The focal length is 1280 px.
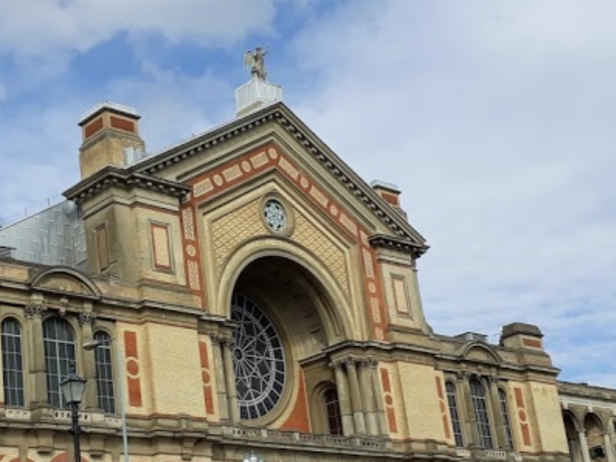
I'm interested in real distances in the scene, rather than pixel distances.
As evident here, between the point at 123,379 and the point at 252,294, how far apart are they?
47.1ft

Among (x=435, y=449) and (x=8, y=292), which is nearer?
(x=8, y=292)

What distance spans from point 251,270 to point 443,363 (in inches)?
464

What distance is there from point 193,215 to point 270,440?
10596 millimetres

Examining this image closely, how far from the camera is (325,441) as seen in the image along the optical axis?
57895mm

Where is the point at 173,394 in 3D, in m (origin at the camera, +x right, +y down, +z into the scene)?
(-5.52, 6.69, 52.25)

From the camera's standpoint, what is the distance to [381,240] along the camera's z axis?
6579cm

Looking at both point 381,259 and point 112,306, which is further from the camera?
point 381,259

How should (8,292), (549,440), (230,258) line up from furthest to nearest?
1. (549,440)
2. (230,258)
3. (8,292)

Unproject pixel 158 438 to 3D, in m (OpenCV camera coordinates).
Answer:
(-5.95, 8.24, 50.66)

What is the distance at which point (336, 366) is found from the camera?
62353 mm

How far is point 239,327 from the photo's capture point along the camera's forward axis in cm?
6259

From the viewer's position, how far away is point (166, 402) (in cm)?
5176

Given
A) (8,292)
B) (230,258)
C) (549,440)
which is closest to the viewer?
(8,292)

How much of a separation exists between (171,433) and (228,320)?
736 cm

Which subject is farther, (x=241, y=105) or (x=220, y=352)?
(x=241, y=105)

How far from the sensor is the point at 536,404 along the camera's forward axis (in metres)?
71.1

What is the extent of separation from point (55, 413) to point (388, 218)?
79.0 ft

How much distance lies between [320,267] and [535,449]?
17.1 metres

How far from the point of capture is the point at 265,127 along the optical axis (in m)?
62.3

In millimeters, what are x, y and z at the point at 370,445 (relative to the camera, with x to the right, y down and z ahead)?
(2933, 10019, 59809)

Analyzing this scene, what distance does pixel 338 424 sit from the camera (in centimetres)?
6307

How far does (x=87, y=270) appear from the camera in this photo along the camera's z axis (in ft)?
184
